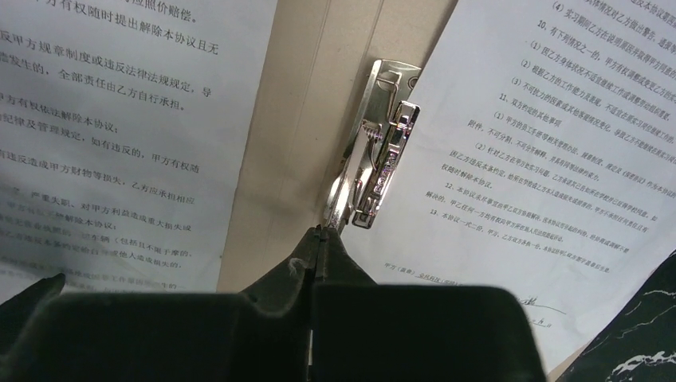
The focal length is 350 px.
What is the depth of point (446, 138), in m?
0.17
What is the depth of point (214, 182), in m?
0.17
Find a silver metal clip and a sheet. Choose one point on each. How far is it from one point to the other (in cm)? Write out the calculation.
Silver metal clip: pixel (386, 114), depth: about 15.7 cm
Sheet: pixel (528, 207), depth: about 19.3 cm
Gap across the image: about 9.6 cm
Depth gap = 19.3 - 15.7 = 3.6 cm
Straight-line distance = sqrt(gap across the image^2 + depth gap^2) = sqrt(9.6^2 + 3.6^2) = 10.3 cm
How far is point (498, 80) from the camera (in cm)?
15.7
